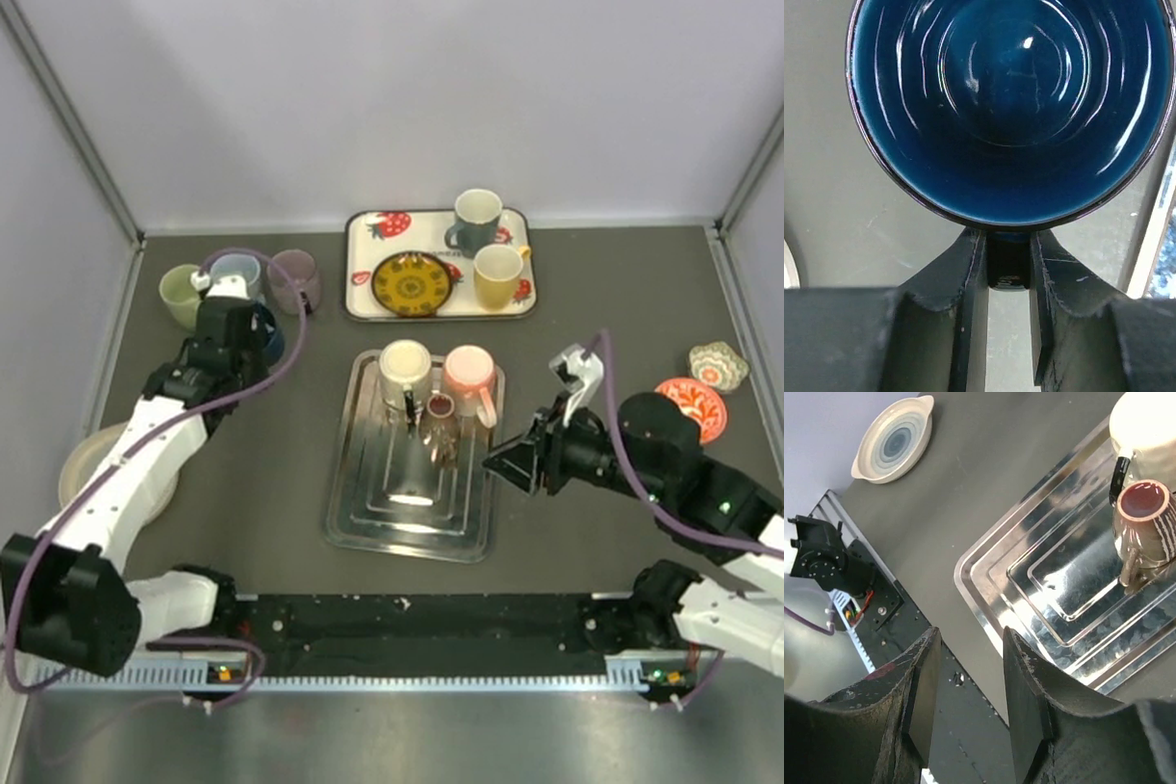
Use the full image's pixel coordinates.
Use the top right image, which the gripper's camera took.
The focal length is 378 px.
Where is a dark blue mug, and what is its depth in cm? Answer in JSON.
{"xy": [1012, 84], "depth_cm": 14.4}
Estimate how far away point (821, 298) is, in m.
0.034
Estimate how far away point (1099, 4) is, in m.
0.124
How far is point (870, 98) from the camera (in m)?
0.114
